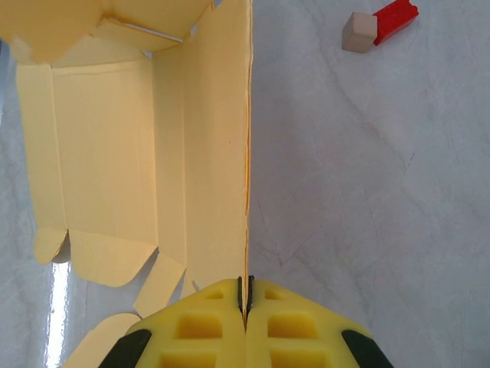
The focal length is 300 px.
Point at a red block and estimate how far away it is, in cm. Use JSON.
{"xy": [396, 14], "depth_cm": 36.6}
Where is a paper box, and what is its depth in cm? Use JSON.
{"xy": [133, 87], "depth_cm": 21.1}
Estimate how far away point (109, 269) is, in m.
0.240
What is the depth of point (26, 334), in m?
0.265
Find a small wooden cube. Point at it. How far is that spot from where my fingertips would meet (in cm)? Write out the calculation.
Where the fingertips would meet: at (246, 298), depth ≈ 9.3 cm
Small wooden cube: at (360, 34), depth ≈ 34.5 cm
Ahead = object depth - fingertip depth = 34.5 - 9.3 = 25.2 cm
Right of the fingertips ≈ 13.6 cm
Down from the fingertips ≈ -21.0 cm
Total distance = √(ahead² + right² + down²) = √(25.2² + 13.6² + (-21.0)²) = 35.5 cm
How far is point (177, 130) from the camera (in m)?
0.190
